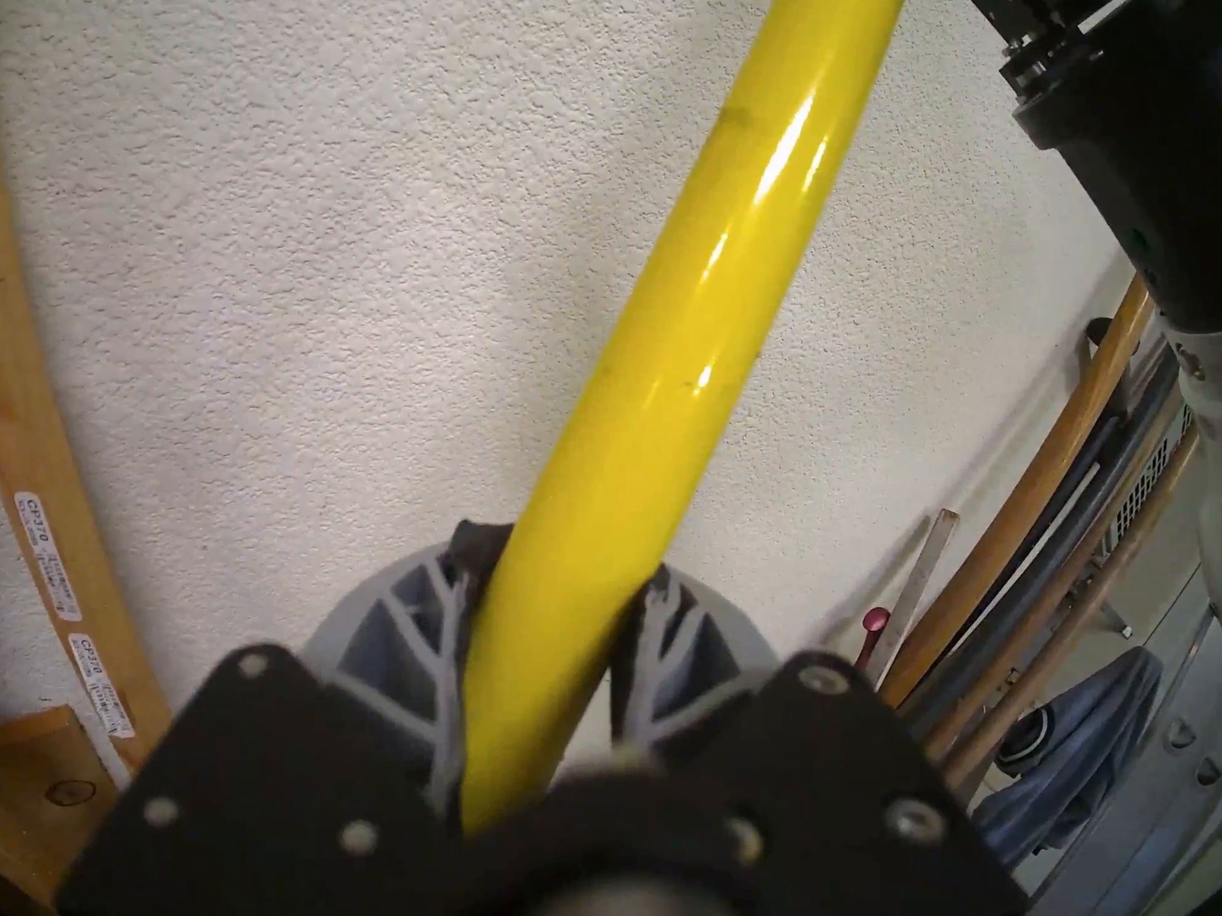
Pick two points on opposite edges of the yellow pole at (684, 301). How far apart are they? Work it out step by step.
True size ≈ 2.6 cm
Edges: (639, 279), (764, 339)
Apparent size = √((764 − 639)² + (339 − 279)²) = 139 px
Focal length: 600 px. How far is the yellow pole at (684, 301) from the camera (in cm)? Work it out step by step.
Distance = focal length × true size ÷ apparent size = 600 × 2.6 ÷ 139 = 11.2 cm
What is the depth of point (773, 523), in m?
0.472
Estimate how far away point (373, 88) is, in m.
0.224
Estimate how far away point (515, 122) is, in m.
0.252
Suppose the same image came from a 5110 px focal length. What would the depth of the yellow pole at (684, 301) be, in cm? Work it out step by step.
Distance = focal length × true size ÷ apparent size = 5110 × 2.6 ÷ 139 = 95.6 cm
